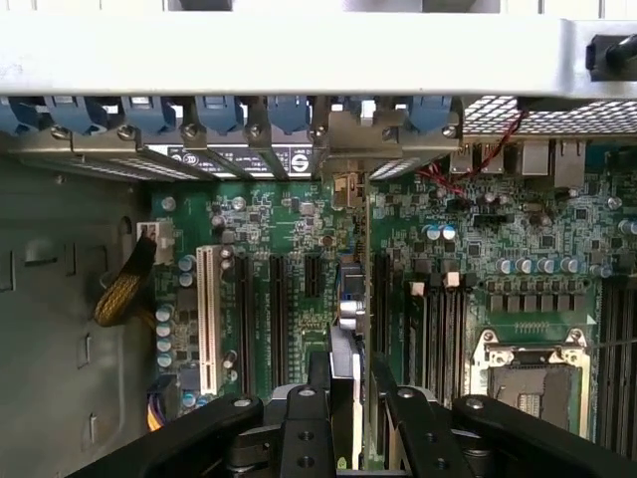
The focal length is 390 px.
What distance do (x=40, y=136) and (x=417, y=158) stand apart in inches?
4.88

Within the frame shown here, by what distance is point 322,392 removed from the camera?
0.11 meters

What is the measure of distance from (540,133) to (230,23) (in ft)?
0.58

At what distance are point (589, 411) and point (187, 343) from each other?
25.5cm

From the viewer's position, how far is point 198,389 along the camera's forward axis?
23.4cm

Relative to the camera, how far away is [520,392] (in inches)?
9.51

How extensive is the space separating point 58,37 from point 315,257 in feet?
0.54

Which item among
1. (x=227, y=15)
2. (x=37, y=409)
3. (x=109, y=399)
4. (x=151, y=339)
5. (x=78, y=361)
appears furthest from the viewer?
(x=151, y=339)

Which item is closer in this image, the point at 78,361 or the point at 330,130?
the point at 330,130

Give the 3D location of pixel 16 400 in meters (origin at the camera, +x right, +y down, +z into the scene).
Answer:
(-0.105, 0.055, 0.135)

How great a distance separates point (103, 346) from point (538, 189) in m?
0.25

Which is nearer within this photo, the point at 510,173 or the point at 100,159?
the point at 100,159

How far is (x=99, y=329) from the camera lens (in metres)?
0.19

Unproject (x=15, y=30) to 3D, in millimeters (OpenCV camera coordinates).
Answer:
(-61, -43, 78)

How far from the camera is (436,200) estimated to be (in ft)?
0.77

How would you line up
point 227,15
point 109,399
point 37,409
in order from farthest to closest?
point 109,399 → point 37,409 → point 227,15

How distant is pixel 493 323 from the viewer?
0.788ft

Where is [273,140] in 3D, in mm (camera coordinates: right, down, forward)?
(-14, -33, 125)

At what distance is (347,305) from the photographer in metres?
0.15

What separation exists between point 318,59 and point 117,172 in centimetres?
13.2

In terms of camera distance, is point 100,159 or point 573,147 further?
point 573,147

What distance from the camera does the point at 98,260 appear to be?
18.8 cm

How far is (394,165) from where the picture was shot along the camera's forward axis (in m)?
0.16
